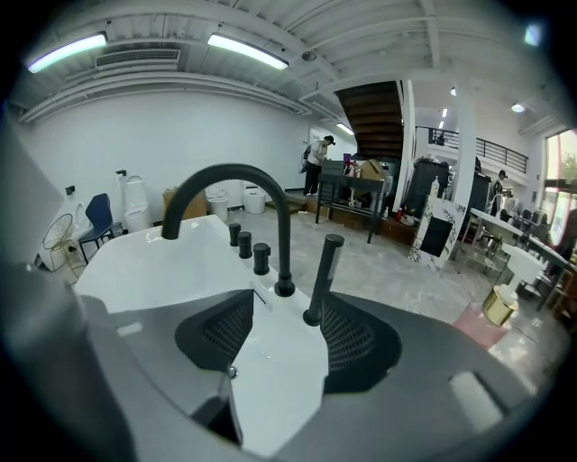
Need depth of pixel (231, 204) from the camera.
2.968 m
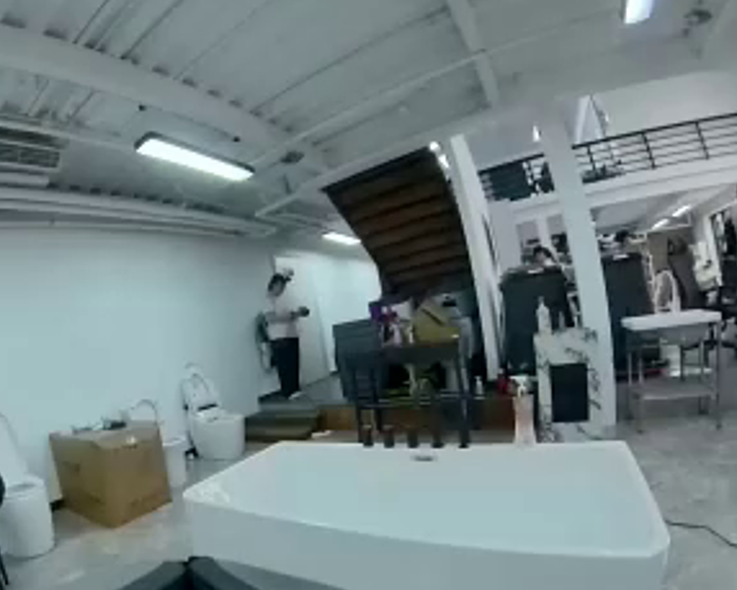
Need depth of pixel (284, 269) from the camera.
6.071 m
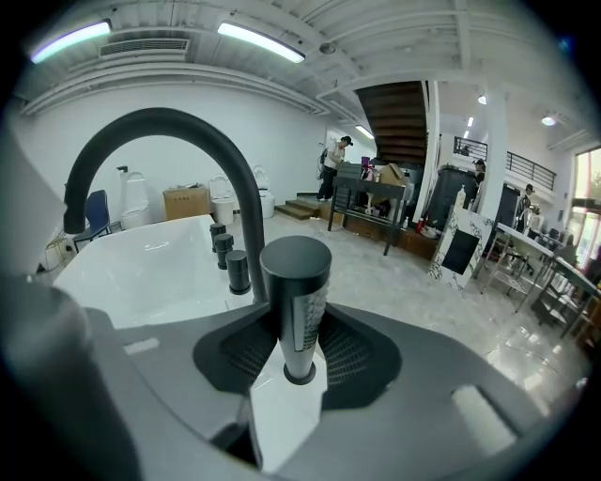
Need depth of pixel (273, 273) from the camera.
0.063 m
